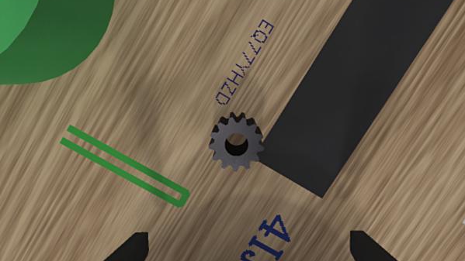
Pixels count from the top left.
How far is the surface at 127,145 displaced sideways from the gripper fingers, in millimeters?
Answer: From here, 64 millimeters left.
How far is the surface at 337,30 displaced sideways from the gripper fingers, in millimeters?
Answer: From here, 45 millimeters right.
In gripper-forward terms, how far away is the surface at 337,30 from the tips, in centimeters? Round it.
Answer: That'd be 3 centimeters.
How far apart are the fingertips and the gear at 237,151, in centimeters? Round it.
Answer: It measures 4 centimeters.
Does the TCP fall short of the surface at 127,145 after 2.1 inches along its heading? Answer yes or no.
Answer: no
